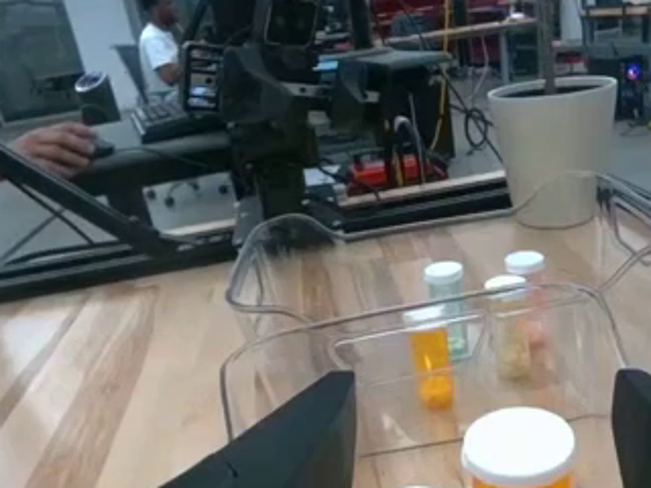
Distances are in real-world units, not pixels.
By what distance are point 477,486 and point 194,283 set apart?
0.463 metres

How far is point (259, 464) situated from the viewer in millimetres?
73

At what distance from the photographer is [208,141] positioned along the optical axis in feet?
3.328

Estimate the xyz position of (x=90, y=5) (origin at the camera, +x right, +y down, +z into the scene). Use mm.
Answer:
(-1231, -1267, 3746)

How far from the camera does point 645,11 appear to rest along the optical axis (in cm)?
348.0

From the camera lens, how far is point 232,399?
0.447 meters

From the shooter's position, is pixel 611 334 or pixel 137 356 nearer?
pixel 611 334

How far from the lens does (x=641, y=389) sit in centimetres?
8.7

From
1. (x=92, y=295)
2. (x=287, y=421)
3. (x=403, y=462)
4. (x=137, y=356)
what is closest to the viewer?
(x=287, y=421)

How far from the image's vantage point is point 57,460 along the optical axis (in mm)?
415

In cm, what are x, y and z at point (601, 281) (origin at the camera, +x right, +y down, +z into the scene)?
(23.2, 3.1, 53.1)

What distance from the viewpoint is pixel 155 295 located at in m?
0.665

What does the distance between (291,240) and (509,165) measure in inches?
9.98

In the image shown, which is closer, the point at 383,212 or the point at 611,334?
the point at 611,334

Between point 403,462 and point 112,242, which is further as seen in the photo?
point 112,242

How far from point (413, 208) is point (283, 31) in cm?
29.6

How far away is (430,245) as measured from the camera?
0.677 meters

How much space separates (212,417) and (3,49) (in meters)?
3.879

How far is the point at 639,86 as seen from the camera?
363.7cm

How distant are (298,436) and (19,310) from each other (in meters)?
0.679

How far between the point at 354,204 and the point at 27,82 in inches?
139.12

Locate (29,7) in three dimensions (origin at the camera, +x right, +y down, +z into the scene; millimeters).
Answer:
(-1534, -1238, 3730)

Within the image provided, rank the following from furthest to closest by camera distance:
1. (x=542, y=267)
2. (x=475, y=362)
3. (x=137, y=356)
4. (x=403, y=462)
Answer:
(x=137, y=356) → (x=542, y=267) → (x=475, y=362) → (x=403, y=462)
